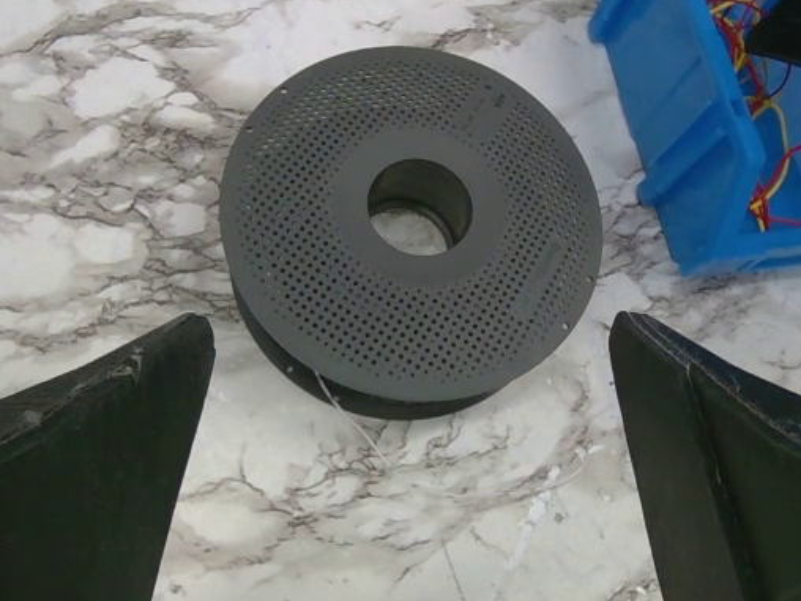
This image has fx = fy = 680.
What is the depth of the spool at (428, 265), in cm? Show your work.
Real span ~ 19.6 cm
Edges: (309, 66), (501, 387)
Span in pixels = sqrt((501 - 309)**2 + (387 - 66)**2) = 374 px
Distance from the camera = focal length * real span / span in pixels = 680 * 19.6 / 374 = 35.6 cm
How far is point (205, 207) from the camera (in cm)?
39.6
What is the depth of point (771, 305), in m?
0.453
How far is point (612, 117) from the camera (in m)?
0.484
